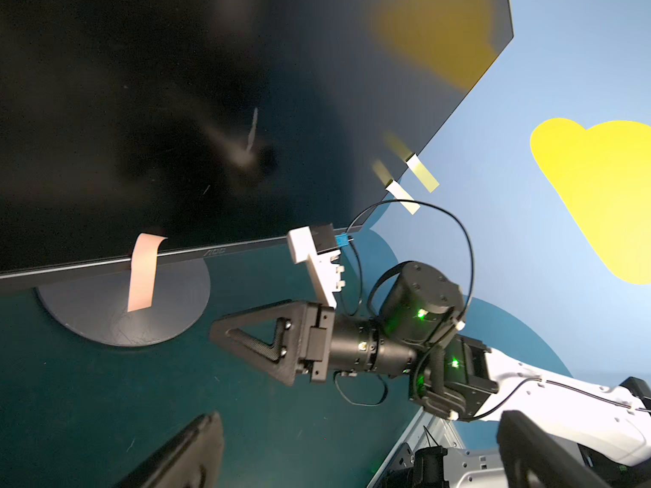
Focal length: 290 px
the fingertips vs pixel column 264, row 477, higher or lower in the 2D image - Higher.
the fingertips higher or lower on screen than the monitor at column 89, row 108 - Lower.
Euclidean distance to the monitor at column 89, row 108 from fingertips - 0.186 meters.
